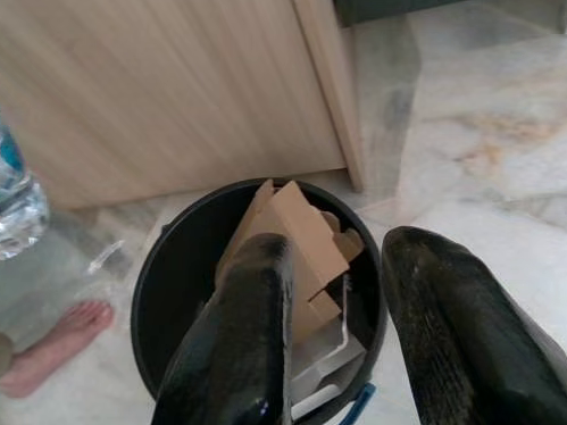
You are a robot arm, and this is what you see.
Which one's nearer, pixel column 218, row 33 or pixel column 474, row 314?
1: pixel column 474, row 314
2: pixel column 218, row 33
1: pixel column 474, row 314
